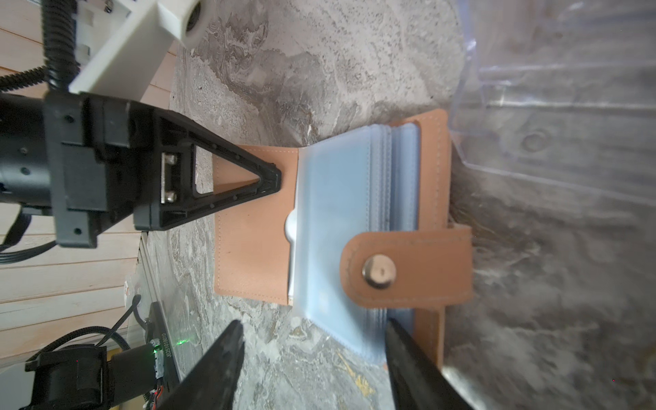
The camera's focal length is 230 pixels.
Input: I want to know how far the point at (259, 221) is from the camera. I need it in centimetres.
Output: 15.5cm
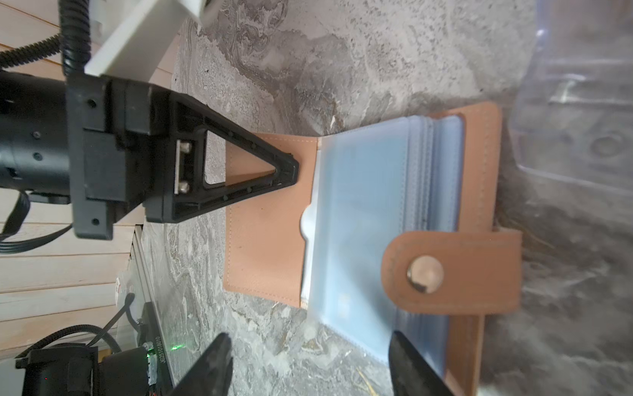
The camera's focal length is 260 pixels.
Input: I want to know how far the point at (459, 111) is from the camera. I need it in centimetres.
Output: 10.6cm
